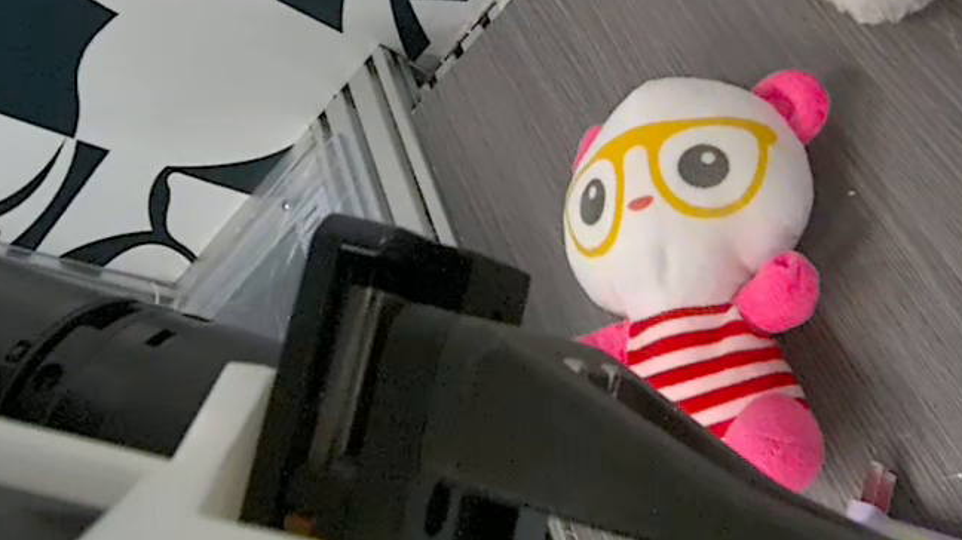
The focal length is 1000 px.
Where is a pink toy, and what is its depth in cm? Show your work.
Location: (685, 208)
Opposite edges: (577, 276), (817, 280)
Apparent size = sqrt((817 - 577)^2 + (280 - 276)^2) = 240 px
Real size ≈ 11.5 cm
Depth = focal length * real size / apparent size = 1000 * 11.5 / 240 = 47.9 cm
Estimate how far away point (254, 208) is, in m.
0.82
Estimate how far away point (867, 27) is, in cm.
49.4
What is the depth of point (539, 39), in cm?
65.5
